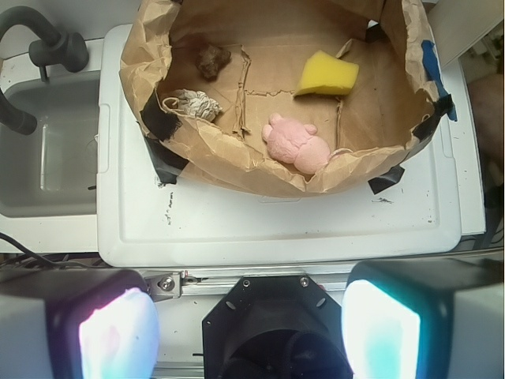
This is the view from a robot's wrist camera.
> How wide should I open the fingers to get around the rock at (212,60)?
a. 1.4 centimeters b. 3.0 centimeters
b.
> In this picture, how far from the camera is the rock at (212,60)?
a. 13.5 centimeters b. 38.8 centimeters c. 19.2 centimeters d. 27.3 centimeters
d.
